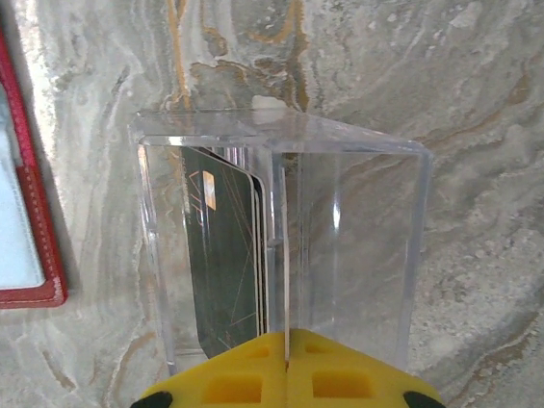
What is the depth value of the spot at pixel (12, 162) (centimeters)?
about 13.3 cm
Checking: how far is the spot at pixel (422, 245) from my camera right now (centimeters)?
about 15.4 cm
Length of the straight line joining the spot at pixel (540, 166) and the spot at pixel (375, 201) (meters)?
about 0.066 m
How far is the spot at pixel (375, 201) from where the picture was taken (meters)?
about 0.147 m
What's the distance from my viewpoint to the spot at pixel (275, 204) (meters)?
about 0.082 m
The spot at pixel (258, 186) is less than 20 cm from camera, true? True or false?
true
